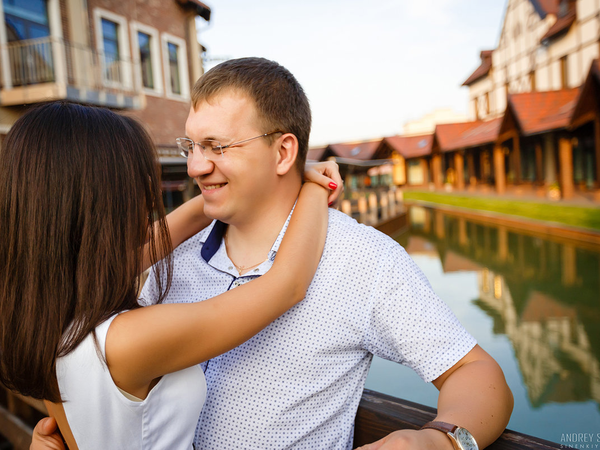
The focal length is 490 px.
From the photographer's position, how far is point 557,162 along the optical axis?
21182 millimetres

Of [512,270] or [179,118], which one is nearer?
[512,270]

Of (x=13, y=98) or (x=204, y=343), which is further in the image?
(x=13, y=98)

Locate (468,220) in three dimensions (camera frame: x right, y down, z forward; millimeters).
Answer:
(6109, -174, 17606)

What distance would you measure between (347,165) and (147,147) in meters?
19.3

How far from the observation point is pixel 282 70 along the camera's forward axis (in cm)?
172

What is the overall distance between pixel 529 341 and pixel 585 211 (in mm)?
8062

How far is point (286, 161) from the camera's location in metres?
1.73

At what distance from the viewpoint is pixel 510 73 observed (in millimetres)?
27103

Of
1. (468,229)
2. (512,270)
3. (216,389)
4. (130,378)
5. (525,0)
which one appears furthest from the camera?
(525,0)

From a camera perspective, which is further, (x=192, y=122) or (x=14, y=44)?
(x=14, y=44)

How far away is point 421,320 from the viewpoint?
137 centimetres

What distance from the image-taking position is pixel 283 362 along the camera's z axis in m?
1.44

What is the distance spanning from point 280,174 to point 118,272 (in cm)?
74

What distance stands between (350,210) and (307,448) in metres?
12.1

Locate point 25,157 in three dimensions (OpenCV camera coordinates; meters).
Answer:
(-0.64, -0.16, 1.13)

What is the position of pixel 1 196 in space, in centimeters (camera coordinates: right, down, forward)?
(-71, -7, 116)

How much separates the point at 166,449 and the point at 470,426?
74 cm

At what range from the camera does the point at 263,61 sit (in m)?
1.69

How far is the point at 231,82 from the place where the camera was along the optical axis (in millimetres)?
1629

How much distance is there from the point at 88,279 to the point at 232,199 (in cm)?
61

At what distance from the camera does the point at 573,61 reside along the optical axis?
20447 mm

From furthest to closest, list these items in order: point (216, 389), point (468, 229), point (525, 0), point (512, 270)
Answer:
point (525, 0), point (468, 229), point (512, 270), point (216, 389)
